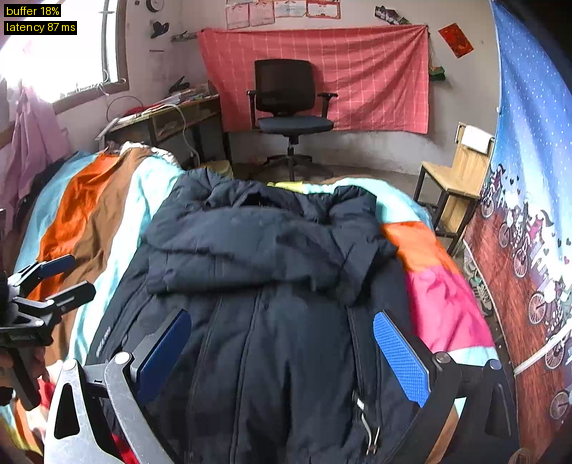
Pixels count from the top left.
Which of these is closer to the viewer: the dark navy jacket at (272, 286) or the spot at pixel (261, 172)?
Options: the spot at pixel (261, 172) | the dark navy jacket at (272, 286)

the dark navy jacket at (272, 286)

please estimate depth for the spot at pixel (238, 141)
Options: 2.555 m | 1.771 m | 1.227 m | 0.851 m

1.771 m

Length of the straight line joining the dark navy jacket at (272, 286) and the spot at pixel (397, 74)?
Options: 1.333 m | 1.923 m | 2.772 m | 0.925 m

1.923 m

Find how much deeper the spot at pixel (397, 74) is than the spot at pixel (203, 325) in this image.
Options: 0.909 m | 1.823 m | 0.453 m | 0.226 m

0.909 m

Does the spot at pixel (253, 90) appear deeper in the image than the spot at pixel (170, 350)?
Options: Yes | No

Yes

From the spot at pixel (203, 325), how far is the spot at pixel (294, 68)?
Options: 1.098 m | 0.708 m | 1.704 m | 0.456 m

1.704 m

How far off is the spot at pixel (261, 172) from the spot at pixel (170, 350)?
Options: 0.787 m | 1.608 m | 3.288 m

1.608 m

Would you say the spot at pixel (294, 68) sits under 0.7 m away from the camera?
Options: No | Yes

No

